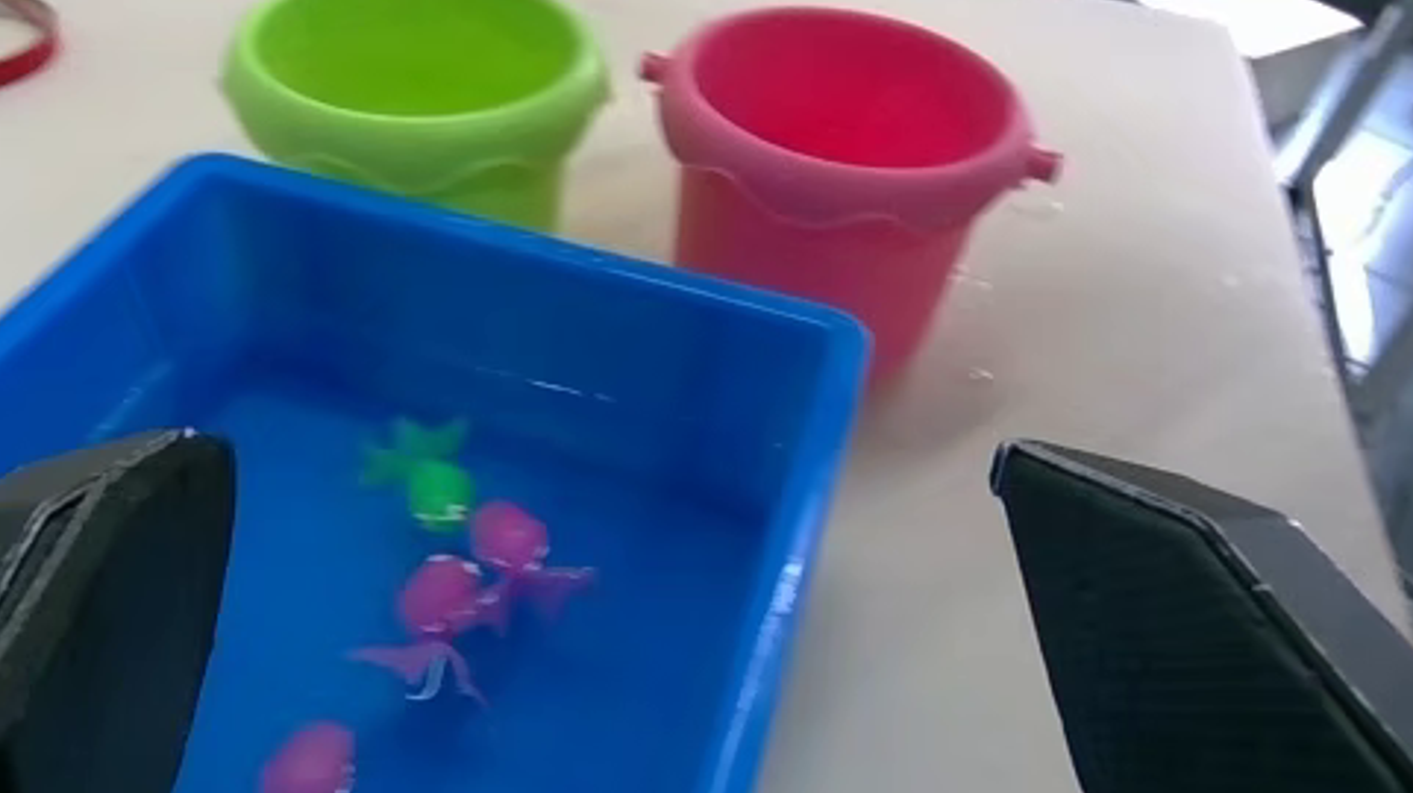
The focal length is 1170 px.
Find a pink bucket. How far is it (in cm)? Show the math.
Pixel: (838, 227)
Opposite edges: (667, 59), (961, 243)
Size in pixels = √((961 - 667)² + (243 - 59)²) = 347 px
Physical size ≈ 11.0 cm
Distance = focal length × physical size / size in pixels = 1170 × 11.0 / 347 = 37.1 cm
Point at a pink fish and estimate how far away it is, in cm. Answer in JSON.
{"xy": [309, 770], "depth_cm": 25.2}
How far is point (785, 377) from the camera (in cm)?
30.1
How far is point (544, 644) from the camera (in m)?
0.289
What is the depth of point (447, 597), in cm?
28.5
